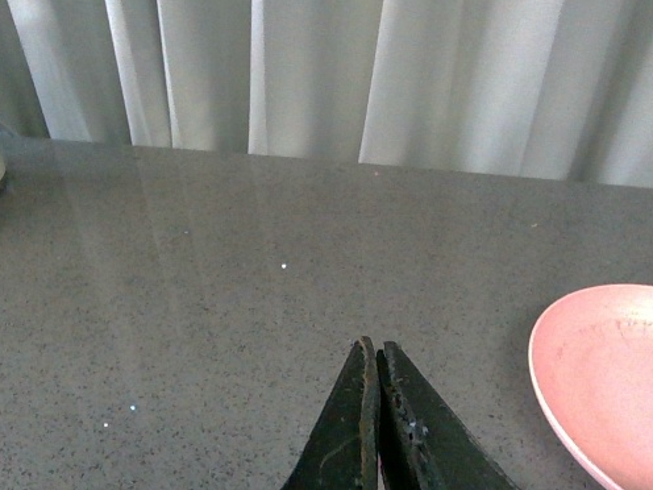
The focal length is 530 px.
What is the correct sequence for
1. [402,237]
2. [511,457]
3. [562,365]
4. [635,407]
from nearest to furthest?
1. [511,457]
2. [635,407]
3. [562,365]
4. [402,237]

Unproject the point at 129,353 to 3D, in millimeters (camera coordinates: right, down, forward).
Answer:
(-156, 86, 414)

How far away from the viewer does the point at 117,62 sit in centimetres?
67.1

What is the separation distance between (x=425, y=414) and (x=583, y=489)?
308 mm

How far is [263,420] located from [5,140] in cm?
67.7

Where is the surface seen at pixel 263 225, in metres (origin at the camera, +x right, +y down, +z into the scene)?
(-0.069, -0.021, 0.578)

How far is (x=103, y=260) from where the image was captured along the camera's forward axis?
0.524 metres

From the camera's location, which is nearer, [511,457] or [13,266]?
[511,457]

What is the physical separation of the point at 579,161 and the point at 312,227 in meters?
0.368

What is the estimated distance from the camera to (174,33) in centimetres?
62.6

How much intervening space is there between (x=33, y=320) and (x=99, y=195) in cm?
23.1

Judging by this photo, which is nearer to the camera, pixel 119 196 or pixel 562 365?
pixel 562 365

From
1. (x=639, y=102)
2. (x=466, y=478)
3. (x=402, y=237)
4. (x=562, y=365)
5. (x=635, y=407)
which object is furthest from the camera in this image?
(x=639, y=102)

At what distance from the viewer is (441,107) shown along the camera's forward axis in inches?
25.94

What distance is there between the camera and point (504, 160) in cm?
67.0

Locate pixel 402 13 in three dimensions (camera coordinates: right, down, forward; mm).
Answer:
(83, -254, 577)

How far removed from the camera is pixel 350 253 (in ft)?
1.749

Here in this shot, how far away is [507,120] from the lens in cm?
63.9

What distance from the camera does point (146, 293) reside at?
18.86 inches

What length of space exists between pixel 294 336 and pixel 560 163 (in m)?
0.438

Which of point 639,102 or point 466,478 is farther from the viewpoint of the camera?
point 639,102

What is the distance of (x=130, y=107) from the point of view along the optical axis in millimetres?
711

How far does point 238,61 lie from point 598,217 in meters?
0.473
